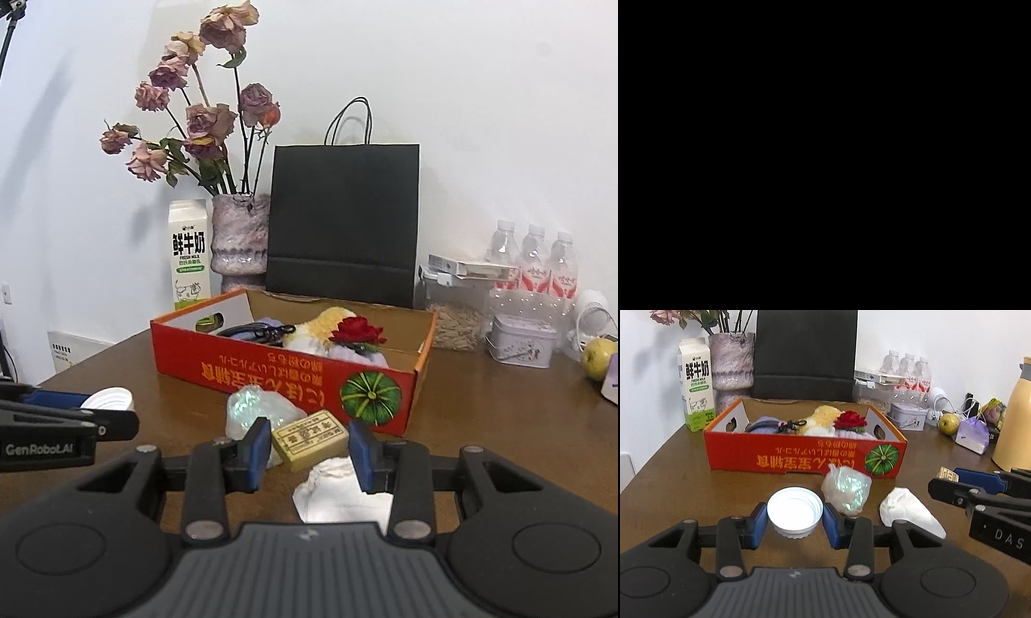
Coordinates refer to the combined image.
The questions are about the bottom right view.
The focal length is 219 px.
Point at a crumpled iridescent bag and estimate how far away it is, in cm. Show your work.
Position in the image: (845, 491)
Endpoints: (822, 481), (867, 499)
Span in pixels = √((867 − 822)² + (499 − 481)²) = 48 px
Actual span ≈ 5.6 cm
Distance = focal length × actual span ÷ span in pixels = 219 × 5.6 ÷ 48 = 25.5 cm
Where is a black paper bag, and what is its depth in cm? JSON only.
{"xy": [806, 351], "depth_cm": 49.1}
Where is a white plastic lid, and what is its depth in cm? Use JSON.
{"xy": [795, 511], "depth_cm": 14.6}
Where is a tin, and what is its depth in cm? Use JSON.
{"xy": [906, 417], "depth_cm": 55.2}
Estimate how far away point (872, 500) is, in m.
0.294
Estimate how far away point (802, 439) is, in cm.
31.5
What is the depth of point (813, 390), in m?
0.533
